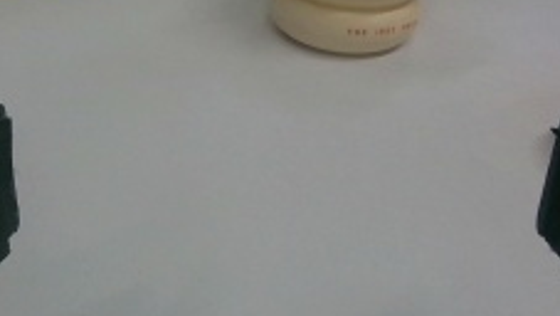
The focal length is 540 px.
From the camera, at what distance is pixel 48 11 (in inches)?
14.33

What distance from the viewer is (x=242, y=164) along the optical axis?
0.849ft

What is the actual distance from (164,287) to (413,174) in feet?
0.428

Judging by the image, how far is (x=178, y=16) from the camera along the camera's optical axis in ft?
1.226

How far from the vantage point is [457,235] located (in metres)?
0.237

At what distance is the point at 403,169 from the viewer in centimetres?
26.7

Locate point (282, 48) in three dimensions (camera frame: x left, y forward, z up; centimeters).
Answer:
(-0.1, 34.9, 7.2)

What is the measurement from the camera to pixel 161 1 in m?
0.391

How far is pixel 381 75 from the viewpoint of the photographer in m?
0.334

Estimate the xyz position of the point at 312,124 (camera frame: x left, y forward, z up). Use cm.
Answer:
(-1.6, 28.7, 1.8)

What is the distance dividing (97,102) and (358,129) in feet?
0.466

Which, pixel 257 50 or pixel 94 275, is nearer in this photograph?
pixel 94 275

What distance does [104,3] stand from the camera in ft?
1.250

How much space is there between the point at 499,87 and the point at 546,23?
119 mm

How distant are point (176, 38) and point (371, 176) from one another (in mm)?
166

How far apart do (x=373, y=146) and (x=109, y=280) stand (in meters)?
0.145

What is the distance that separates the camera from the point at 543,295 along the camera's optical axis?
21.9 centimetres

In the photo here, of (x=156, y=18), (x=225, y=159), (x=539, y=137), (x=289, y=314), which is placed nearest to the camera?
(x=289, y=314)

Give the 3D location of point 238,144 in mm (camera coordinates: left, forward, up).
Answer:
(22, 269, 7)

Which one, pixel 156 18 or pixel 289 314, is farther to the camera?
pixel 156 18

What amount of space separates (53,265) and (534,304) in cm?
18.2

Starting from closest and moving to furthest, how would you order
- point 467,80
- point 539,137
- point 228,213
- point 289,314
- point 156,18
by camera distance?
point 289,314, point 228,213, point 539,137, point 467,80, point 156,18
